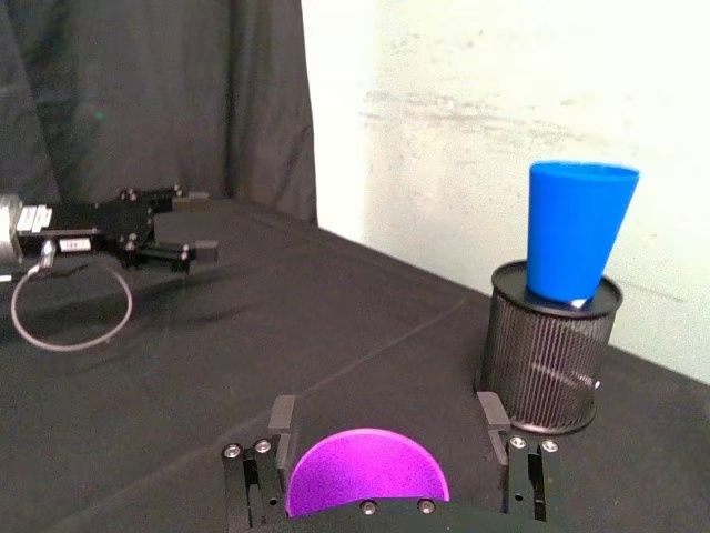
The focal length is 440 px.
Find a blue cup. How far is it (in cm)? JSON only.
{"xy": [580, 200], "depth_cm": 24.9}
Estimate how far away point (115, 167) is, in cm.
75.4
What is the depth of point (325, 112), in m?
1.10
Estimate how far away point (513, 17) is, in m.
0.66
